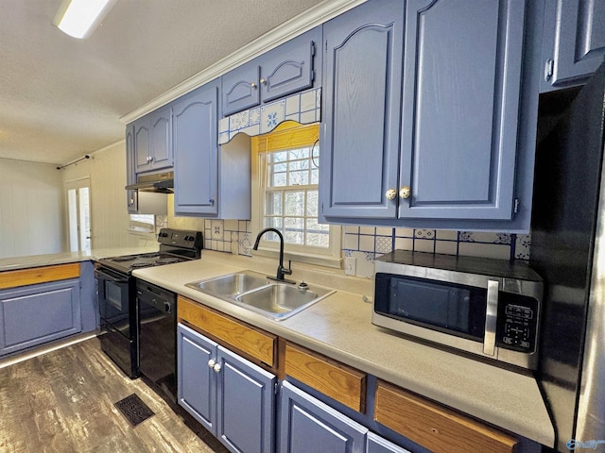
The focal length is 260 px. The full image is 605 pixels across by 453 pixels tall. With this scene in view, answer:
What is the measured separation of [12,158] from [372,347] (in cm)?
700

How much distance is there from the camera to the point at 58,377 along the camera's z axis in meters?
2.06

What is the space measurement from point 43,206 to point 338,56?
6.88 meters

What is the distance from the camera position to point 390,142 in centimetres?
101

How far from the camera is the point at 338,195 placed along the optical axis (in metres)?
1.16

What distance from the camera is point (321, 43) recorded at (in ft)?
3.96

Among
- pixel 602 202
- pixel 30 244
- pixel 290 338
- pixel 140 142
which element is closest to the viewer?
pixel 602 202

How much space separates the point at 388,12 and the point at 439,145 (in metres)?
0.57

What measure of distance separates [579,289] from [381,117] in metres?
0.80

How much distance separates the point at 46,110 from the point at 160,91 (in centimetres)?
136

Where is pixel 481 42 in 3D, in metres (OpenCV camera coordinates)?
(0.57, -0.59, 0.82)

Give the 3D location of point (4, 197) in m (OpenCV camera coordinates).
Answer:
(-5.52, -0.53, 4.73)

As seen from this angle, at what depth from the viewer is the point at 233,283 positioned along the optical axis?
1.84 m

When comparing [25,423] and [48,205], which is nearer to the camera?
[25,423]

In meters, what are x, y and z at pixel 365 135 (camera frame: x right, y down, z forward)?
(0.26, -0.38, 1.07)

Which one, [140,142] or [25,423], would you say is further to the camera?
[140,142]

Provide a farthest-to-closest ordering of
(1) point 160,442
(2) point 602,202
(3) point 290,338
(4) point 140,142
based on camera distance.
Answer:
(4) point 140,142 → (1) point 160,442 → (3) point 290,338 → (2) point 602,202

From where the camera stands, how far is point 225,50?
1526mm

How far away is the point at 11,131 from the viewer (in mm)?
3115

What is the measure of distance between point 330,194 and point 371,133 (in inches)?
12.4

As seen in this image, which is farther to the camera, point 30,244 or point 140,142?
point 30,244

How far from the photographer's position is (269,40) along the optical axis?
1374mm

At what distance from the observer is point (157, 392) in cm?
188
